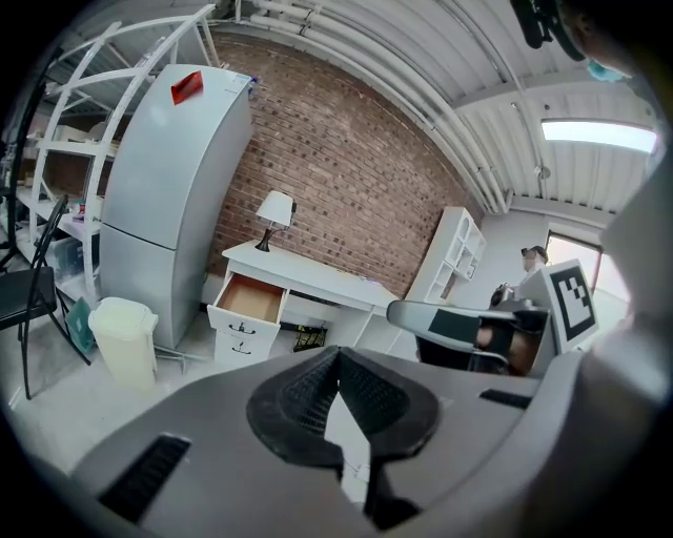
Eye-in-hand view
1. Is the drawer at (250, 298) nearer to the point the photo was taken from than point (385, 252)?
Yes.
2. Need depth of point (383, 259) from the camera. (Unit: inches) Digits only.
67.3
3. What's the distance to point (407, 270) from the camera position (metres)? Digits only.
1.899
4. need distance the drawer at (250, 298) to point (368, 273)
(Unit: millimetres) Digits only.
1209
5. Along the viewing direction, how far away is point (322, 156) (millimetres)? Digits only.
1184
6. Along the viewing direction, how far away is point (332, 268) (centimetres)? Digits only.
138.4
